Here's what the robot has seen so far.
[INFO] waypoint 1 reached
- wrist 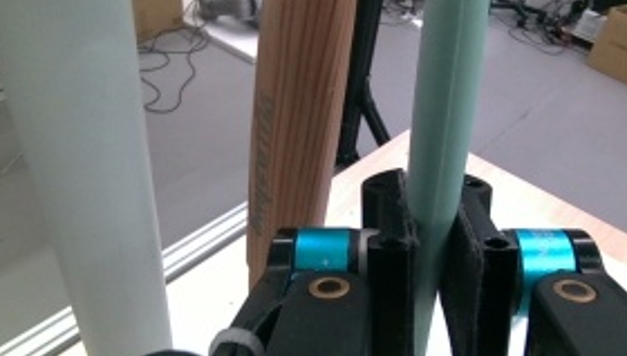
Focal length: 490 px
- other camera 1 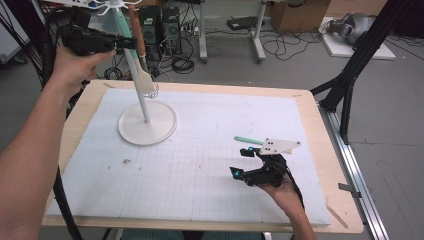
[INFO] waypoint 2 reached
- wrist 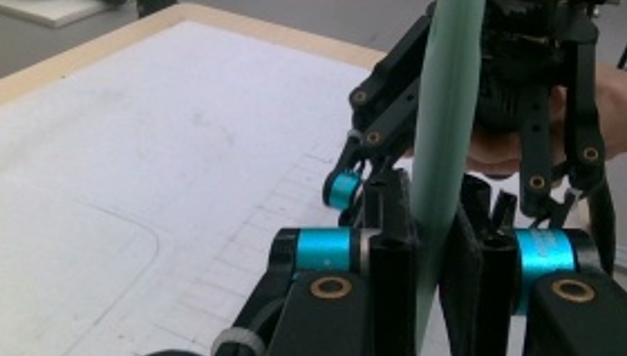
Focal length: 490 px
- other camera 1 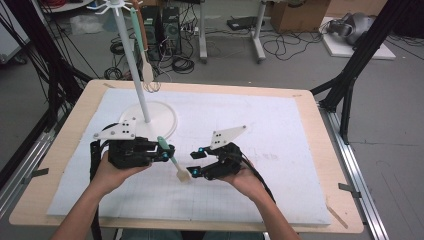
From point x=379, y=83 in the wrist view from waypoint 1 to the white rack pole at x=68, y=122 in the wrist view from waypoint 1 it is 7.8 feet.
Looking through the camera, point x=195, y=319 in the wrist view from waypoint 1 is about 1.6 feet away.
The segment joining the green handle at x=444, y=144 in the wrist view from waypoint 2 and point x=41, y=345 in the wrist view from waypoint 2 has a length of 0.9 feet.
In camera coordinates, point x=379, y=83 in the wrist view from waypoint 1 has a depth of 7.8 feet.
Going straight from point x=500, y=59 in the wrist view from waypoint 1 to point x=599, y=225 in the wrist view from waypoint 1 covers 7.8 feet.
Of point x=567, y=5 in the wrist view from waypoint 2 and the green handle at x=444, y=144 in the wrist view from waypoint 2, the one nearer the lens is the green handle at x=444, y=144 in the wrist view from waypoint 2.
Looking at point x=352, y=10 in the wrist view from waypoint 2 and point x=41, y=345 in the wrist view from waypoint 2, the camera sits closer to point x=41, y=345 in the wrist view from waypoint 2.
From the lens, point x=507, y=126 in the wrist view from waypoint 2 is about 0.7 feet away.
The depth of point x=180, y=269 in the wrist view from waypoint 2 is 1.1 feet.
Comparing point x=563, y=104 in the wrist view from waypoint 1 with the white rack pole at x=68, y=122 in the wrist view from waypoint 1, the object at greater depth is point x=563, y=104 in the wrist view from waypoint 1.
